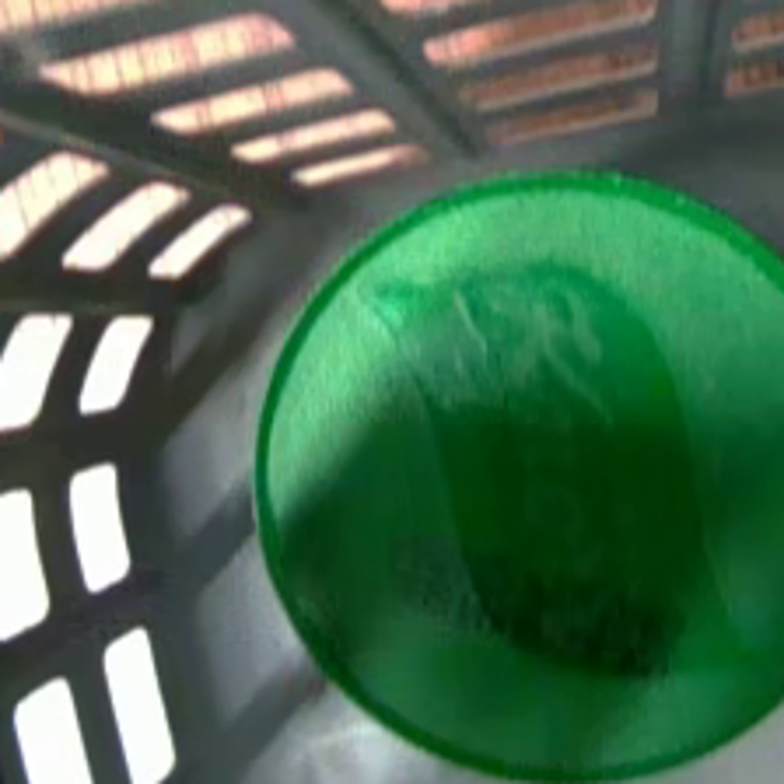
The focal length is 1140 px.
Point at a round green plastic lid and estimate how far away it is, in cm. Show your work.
Location: (565, 428)
Opposite edges: (565, 173), (565, 782)
Span in pixels = 782 - 173 = 609 px
Real span ≈ 6.5 cm
Depth = focal length * real span / span in pixels = 1140 * 6.5 / 609 = 12.2 cm
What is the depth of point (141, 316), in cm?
19.2
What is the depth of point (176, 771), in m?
0.201
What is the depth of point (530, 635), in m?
0.123
